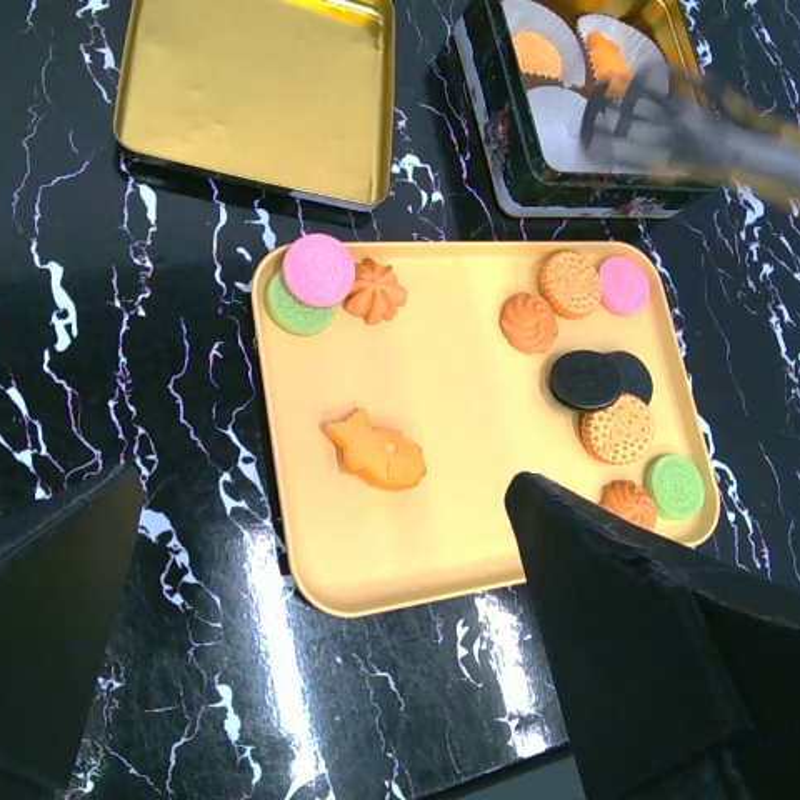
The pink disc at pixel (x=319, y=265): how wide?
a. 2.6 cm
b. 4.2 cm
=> b
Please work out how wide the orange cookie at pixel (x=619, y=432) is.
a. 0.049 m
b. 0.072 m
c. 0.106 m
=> a
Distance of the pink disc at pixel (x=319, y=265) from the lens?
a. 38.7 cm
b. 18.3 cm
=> a
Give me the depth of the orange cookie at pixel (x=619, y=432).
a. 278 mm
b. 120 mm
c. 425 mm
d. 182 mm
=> c
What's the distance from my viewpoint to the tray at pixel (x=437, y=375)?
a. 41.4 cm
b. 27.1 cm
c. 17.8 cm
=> a
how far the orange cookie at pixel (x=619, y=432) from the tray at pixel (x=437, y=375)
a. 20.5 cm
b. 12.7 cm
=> b
